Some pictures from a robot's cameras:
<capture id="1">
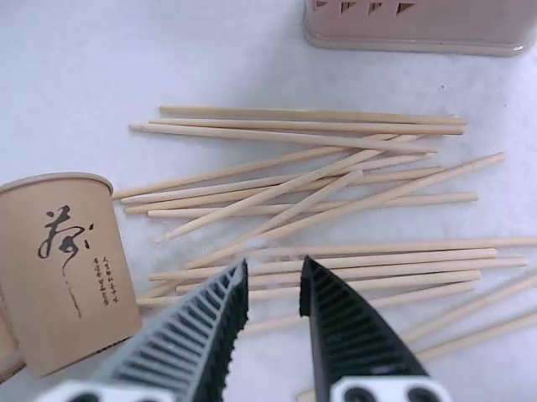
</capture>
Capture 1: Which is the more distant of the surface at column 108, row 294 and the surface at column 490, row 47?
Of the surface at column 108, row 294 and the surface at column 490, row 47, the one with the larger depth is the surface at column 490, row 47.
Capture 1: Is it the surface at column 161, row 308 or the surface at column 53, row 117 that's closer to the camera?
When the surface at column 161, row 308 and the surface at column 53, row 117 are compared by distance to the camera, the closer is the surface at column 161, row 308.
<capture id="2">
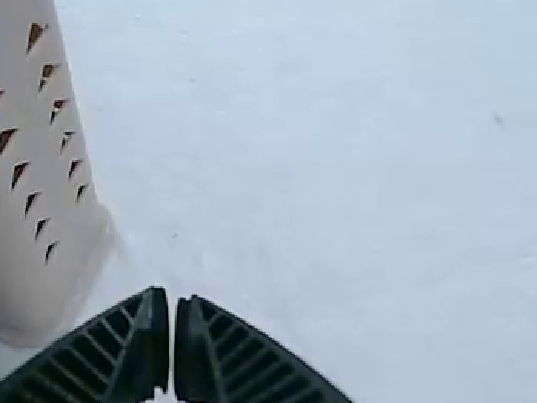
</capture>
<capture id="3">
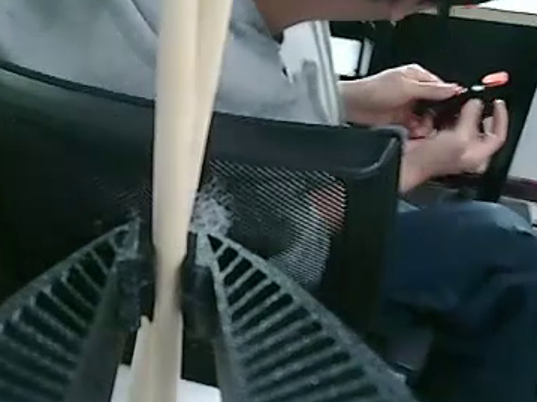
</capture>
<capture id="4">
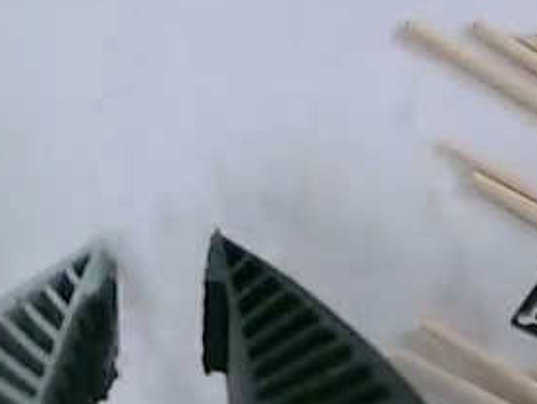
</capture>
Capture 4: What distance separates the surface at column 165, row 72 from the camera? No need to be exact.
The distance between the lens and the surface at column 165, row 72 is 30 centimeters.
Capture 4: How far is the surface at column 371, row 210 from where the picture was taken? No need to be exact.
The surface at column 371, row 210 is at a depth of 28 centimeters.
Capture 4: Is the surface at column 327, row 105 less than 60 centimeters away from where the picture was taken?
Yes.
